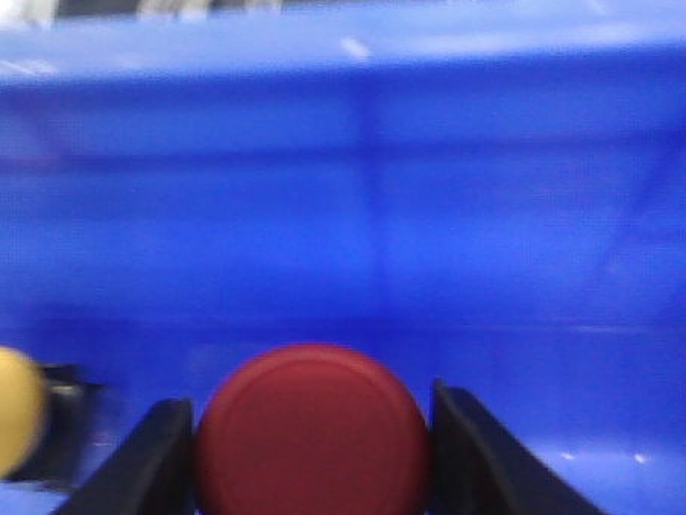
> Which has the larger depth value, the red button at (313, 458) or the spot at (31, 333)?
spot at (31, 333)
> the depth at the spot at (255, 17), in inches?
5.8
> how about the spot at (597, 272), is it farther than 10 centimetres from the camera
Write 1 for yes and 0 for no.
1
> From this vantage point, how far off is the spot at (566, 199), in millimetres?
180
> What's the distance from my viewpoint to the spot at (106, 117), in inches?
5.9
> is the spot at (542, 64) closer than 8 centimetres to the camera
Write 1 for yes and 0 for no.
0
